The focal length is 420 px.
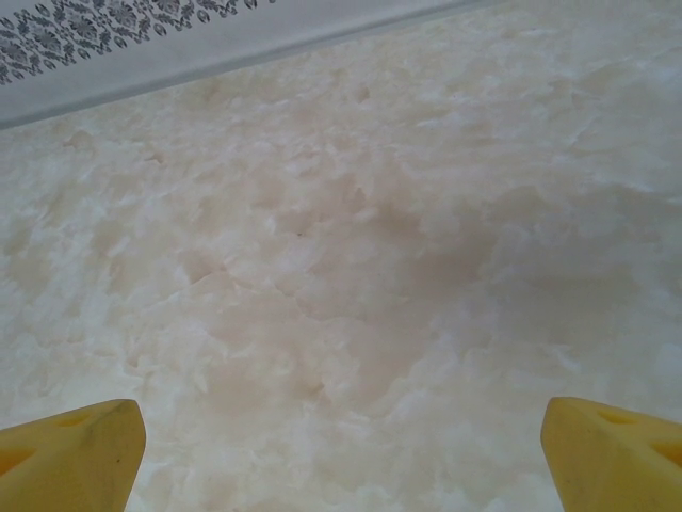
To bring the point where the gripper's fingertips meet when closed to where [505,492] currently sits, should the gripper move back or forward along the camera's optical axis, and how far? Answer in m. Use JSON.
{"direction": "forward", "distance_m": 0.112}

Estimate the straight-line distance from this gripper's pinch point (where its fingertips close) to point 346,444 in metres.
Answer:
0.163

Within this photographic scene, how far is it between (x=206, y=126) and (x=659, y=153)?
0.386m

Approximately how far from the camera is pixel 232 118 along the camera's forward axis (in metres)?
0.422

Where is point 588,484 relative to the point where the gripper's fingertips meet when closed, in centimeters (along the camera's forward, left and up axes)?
(-1.6, -4.6, -0.7)

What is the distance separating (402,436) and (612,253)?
160mm

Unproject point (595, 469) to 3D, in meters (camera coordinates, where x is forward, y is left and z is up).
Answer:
(0.076, -0.046, -0.038)

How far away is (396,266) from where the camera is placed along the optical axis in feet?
0.926

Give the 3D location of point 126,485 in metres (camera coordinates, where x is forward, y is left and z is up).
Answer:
(0.087, 0.045, -0.047)

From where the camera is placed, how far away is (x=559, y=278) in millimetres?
244

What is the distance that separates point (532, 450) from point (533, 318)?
70mm

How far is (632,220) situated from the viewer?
24.6 cm

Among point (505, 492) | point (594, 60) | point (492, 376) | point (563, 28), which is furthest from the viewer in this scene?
point (563, 28)

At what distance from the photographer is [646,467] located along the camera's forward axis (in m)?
0.063

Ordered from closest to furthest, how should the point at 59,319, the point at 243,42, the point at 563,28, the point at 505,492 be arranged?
the point at 505,492 < the point at 563,28 < the point at 59,319 < the point at 243,42

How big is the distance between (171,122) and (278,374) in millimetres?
326

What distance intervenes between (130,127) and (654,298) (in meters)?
0.514

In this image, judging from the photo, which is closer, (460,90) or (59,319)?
(460,90)

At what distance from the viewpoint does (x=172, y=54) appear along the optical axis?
1.639 feet

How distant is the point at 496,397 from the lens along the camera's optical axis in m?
0.226

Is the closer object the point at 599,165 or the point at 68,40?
the point at 599,165

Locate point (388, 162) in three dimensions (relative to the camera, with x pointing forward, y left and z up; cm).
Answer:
(32.7, -3.7, 7.6)

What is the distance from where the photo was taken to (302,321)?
0.941ft

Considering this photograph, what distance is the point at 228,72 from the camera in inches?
18.72

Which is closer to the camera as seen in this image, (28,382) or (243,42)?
(28,382)

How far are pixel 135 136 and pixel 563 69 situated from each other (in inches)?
16.82

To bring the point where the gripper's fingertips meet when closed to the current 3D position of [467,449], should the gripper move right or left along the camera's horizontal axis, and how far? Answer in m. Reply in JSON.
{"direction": "right", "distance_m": 0.066}
